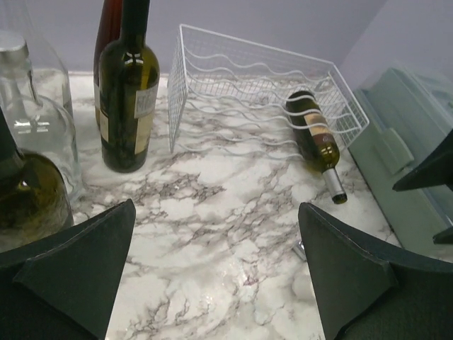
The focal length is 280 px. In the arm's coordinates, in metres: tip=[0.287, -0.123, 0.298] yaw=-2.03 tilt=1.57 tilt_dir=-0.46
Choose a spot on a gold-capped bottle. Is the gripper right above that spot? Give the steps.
Gold-capped bottle: at (35, 208)
Spot straight below the gripper: (155, 323)
Gap right in the image: about -0.117 m
Gap up in the image: about 0.030 m
Image right, in the arm's axes = (cos(yaw), sin(yaw)) = (cos(-2.03), sin(-2.03)) = (-0.443, -0.896)
Image up, in the arm's axes = (-sin(yaw), cos(yaw)) = (0.896, -0.443)
Move = gap right * image right + gap up * image up = -0.117 * (-0.443, -0.896) + 0.030 * (0.896, -0.443) = (0.079, 0.092) m
New position = tip + move = (0.287, -0.123) + (0.079, 0.092) = (0.366, -0.031) m
Distance to move = sqrt(0.079^2 + 0.092^2) = 0.121 m
Lined up (within 0.02 m)? 0.121 >= 0.02, so no
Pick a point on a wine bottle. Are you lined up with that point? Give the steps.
Wine bottle: at (129, 74)
Spot straight below the gripper: (155, 323)
Gap right in the image: about -0.092 m
Gap up in the image: about 0.224 m
Image right, in the arm's axes = (cos(yaw), sin(yaw)) = (cos(-2.03), sin(-2.03)) = (-0.443, -0.896)
Image up, in the arm's axes = (-sin(yaw), cos(yaw)) = (0.896, -0.443)
Move = gap right * image right + gap up * image up = -0.092 * (-0.443, -0.896) + 0.224 * (0.896, -0.443) = (0.241, -0.017) m
New position = tip + move = (0.287, -0.123) + (0.241, -0.017) = (0.528, -0.140) m
Distance to move = sqrt(0.241^2 + (-0.017)^2) = 0.242 m
Lined up (within 0.02 m)? 0.242 >= 0.02, so no
